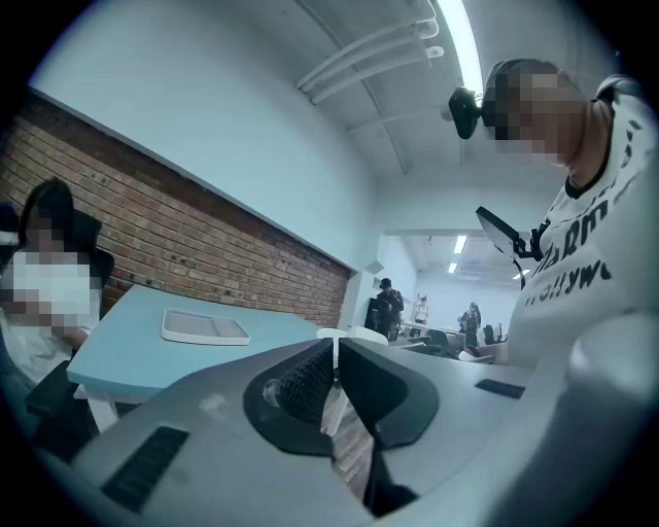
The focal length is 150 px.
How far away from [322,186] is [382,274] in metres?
1.977

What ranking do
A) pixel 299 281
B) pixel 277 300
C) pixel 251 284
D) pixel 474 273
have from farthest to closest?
1. pixel 474 273
2. pixel 299 281
3. pixel 277 300
4. pixel 251 284

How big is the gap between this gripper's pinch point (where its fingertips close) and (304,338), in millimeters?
817

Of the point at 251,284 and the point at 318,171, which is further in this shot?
the point at 318,171

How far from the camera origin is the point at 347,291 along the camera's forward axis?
221.1 centimetres

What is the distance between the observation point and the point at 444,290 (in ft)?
15.395

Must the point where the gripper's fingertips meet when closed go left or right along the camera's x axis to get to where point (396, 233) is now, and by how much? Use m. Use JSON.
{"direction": "right", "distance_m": 0.962}

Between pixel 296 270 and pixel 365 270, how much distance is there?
1.120 metres

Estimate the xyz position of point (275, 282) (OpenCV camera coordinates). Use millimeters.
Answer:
(-498, 165, 1303)

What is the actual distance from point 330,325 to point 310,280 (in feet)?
2.467

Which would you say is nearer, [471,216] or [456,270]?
[471,216]

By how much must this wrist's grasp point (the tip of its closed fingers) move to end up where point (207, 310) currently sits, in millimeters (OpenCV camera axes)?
(-696, 204, 592)

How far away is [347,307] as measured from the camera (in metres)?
2.140

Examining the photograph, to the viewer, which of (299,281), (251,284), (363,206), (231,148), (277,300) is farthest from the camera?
(363,206)

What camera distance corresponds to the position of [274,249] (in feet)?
4.175

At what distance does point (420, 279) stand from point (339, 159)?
5.031 meters

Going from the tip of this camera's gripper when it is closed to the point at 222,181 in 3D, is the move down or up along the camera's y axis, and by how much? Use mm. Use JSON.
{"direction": "up", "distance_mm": 557}

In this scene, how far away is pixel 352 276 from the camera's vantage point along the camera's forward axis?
224.5 centimetres

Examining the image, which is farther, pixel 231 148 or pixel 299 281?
pixel 299 281

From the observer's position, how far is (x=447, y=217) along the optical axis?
5.784ft

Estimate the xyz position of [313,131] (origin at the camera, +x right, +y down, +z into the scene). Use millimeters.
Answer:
(-195, -1351, 1295)

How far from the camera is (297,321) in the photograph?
1154 millimetres

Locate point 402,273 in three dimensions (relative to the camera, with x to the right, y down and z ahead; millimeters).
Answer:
(1912, 265, 4075)

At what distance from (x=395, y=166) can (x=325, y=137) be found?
4.371 feet

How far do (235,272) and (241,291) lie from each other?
6.16 inches

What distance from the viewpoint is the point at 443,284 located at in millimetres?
4761

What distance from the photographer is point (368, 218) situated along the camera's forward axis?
2311mm
